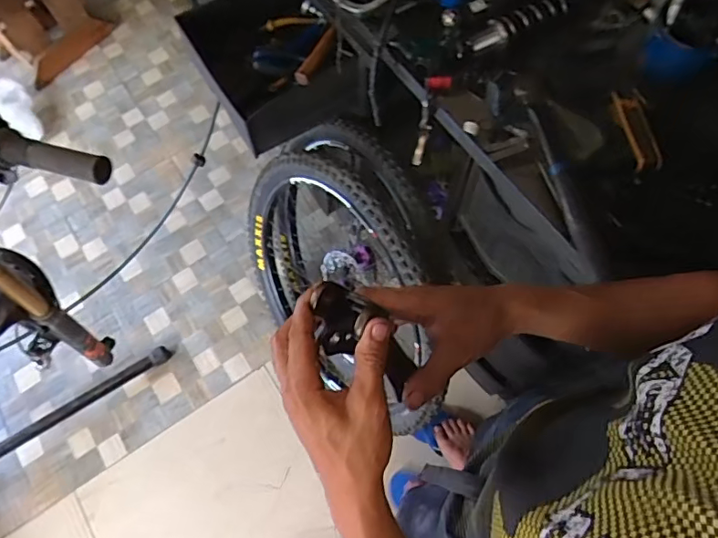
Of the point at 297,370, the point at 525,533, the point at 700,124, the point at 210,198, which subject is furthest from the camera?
the point at 210,198

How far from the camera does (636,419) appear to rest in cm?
29.5

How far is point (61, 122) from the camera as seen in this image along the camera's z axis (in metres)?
1.841

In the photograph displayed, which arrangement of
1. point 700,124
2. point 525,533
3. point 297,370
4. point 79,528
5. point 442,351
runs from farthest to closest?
point 79,528 → point 700,124 → point 442,351 → point 297,370 → point 525,533

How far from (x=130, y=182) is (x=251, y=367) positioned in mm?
793

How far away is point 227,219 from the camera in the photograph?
1.672 metres

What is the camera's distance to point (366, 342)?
374mm

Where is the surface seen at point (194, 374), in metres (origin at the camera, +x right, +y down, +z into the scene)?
(-0.471, 0.301, 1.475)

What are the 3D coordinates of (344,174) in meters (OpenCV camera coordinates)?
(-0.029, -0.181, 0.986)

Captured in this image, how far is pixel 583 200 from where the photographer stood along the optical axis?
66.2 centimetres

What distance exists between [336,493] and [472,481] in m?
0.243

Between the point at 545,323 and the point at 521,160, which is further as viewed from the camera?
the point at 521,160

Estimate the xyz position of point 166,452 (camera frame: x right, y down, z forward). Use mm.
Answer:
(-523, 497, 1399)

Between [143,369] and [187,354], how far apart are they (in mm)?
125

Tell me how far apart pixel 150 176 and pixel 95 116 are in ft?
1.175

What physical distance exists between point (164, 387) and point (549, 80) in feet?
4.135

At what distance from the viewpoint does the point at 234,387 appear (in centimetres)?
145.7

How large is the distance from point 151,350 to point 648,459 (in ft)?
4.681

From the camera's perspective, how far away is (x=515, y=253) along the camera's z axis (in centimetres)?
82.1

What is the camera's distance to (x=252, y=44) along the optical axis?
3.623 feet

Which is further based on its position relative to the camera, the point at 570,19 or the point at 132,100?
the point at 132,100

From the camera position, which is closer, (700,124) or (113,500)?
(700,124)

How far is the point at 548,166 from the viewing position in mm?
721
